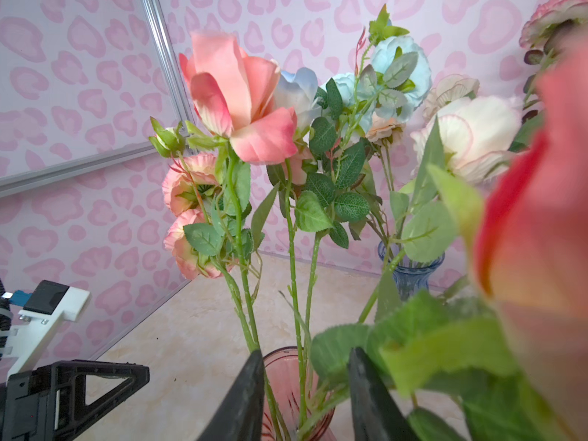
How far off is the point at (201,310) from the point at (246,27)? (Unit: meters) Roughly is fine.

Roughly 0.69 meters in a straight line.

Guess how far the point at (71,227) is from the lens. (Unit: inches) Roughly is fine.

About 24 inches from the camera.

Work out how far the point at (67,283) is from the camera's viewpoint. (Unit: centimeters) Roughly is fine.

Estimated at 62 centimeters.

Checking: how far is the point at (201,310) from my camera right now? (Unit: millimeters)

Estimated at 687 millimeters.

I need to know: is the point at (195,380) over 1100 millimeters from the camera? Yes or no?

no

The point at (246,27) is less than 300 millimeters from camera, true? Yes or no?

no

